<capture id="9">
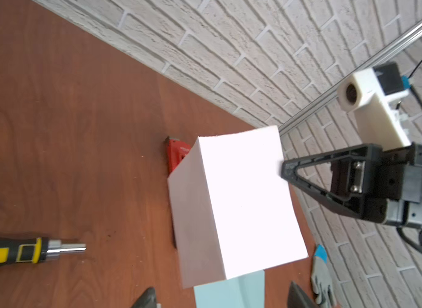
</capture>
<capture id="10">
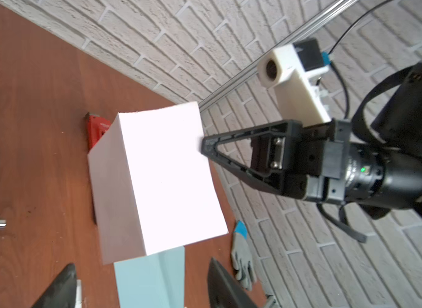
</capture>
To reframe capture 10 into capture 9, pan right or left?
left
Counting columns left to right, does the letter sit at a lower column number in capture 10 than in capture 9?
yes
